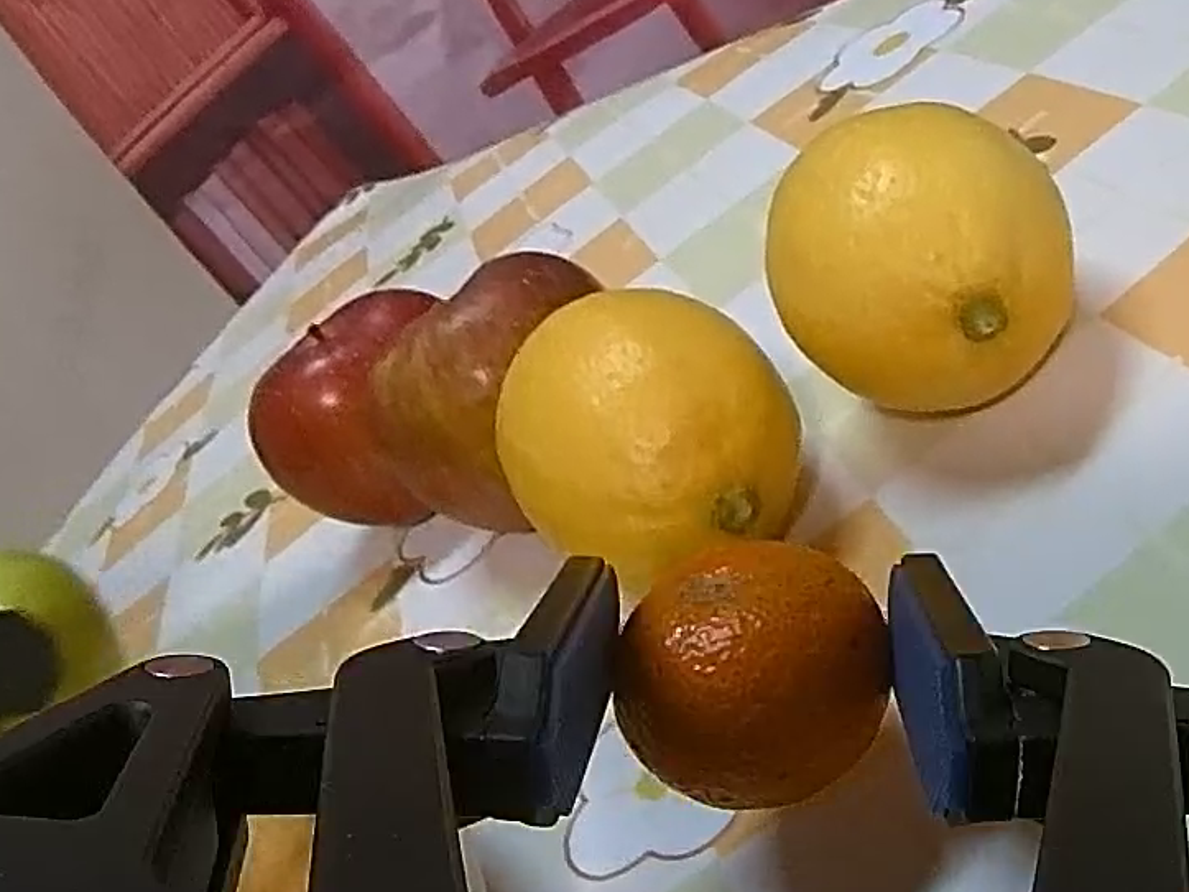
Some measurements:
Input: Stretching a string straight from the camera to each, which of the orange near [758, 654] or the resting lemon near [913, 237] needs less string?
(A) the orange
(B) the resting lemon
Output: A
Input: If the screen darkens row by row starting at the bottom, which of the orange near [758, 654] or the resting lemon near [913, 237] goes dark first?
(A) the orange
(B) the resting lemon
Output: A
